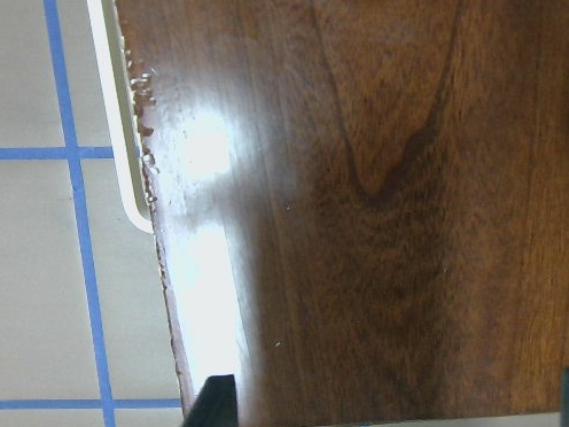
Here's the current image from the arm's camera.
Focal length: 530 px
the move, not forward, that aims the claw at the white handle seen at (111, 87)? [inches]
Left by 5.6 inches, up by 3.9 inches.

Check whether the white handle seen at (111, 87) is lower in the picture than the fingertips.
No.

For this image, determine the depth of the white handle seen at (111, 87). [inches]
11.1 inches.

